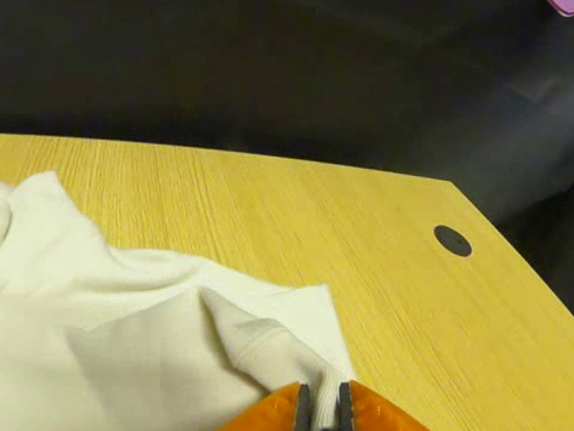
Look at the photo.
**Question:** How far are pixel (293, 277) and the table at (287, 197) from each other?
**Answer:** around 11.0 centimetres

**Question:** What's the range from the camera to the table at (287, 197)?
**Answer:** around 36.5 centimetres

**Question:** Pick the nearer of pixel (569, 61) and pixel (251, 361).
**Answer:** pixel (251, 361)

**Question:** Compute the norm of the vector from pixel (251, 361) to pixel (369, 239).
**Answer:** around 21.9 centimetres

**Question:** which one closer to camera, pixel (518, 409) or pixel (369, 239)?
**Answer:** pixel (518, 409)

**Question:** what is distance of pixel (84, 220) to the camera
**Answer:** around 22.8 centimetres

**Question:** Estimate depth: pixel (293, 277).
**Answer:** around 28.1 centimetres

